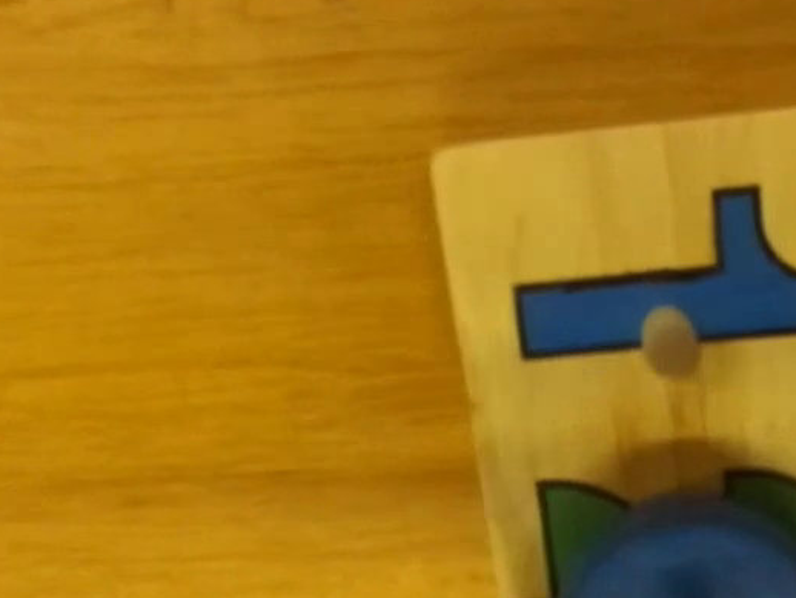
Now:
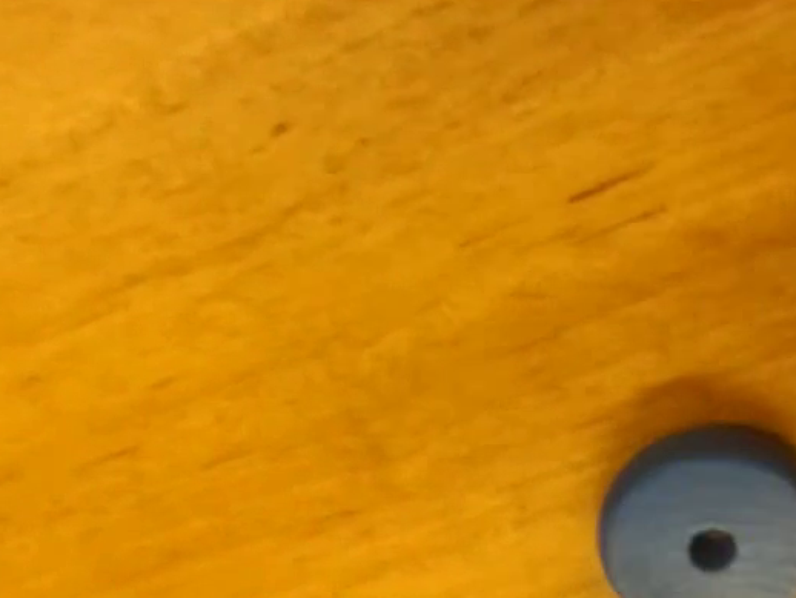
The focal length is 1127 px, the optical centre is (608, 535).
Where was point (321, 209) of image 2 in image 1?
out of view
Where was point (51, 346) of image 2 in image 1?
out of view
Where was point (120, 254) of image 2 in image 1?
out of view
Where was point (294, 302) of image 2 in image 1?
out of view
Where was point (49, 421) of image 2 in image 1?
out of view
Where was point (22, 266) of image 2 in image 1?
out of view
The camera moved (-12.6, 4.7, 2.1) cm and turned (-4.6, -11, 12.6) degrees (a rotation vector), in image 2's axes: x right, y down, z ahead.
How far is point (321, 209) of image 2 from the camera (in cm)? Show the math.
In image 1: out of view, so can't triangulate
Estimated depth ≈ 16.7 cm
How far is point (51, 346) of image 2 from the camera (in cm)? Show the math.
In image 1: out of view, so can't triangulate
Estimated depth ≈ 18.1 cm
